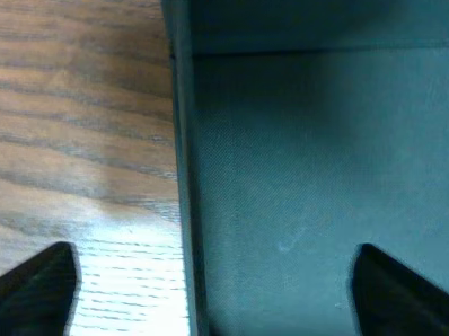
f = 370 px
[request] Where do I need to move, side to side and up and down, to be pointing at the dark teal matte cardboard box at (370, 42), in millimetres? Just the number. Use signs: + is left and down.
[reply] [-63, -41]
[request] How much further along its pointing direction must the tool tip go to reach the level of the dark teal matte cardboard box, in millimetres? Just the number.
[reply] 74
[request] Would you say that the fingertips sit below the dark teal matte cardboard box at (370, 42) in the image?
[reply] yes
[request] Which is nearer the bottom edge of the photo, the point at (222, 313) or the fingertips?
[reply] the point at (222, 313)
